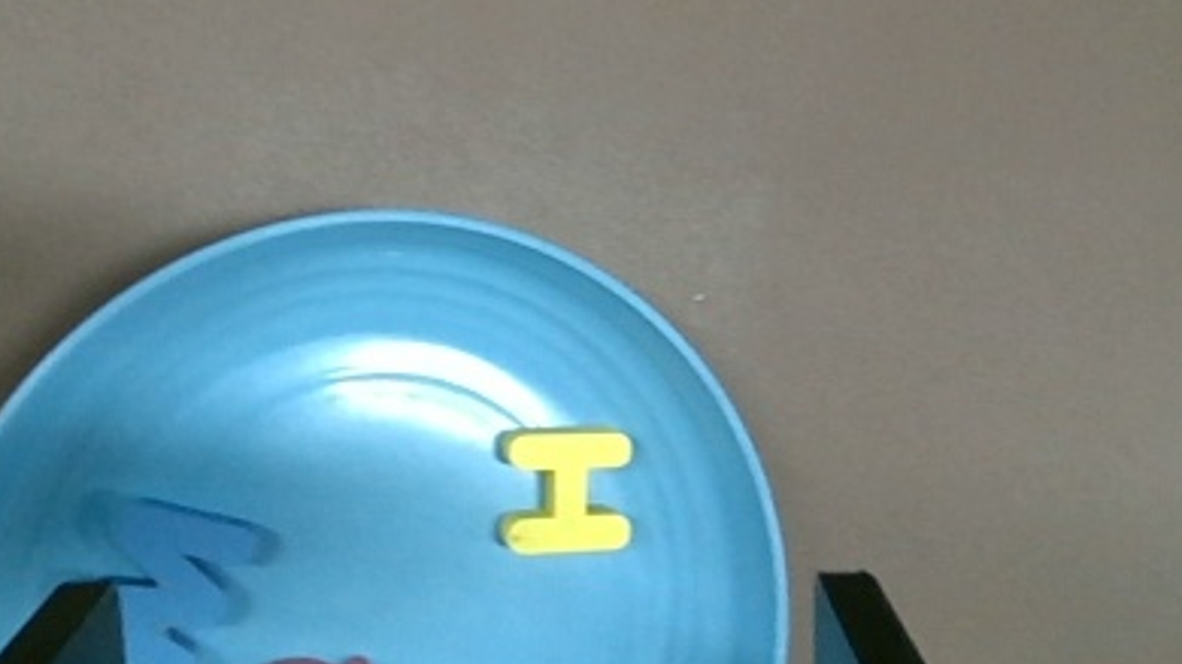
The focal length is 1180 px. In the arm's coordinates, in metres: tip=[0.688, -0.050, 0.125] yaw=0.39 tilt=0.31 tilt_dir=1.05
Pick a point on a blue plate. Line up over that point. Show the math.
Blue plate: pixel (271, 441)
Going straight down, the gripper lands at: (373, 450)
Offset right in the image ~ -0.024 m
Offset up in the image ~ 0.004 m
Image right, in the arm's axes = (cos(yaw), sin(yaw)) = (cos(0.39), sin(0.39)) = (0.925, 0.380)
Image up, in the arm's axes = (-sin(yaw), cos(yaw)) = (-0.380, 0.925)
Move = offset right * image right + offset up * image up = -0.024 * (0.925, 0.380) + 0.004 * (-0.380, 0.925) = (-0.024, -0.005) m
Goal = tip + move = (0.688, -0.050) + (-0.024, -0.005) = (0.664, -0.055) m
Length of the move = sqrt((-0.024)**2 + (-0.005)**2) = 0.025 m
Lined up already (within 0.02 m)? 0.025 >= 0.02, so no
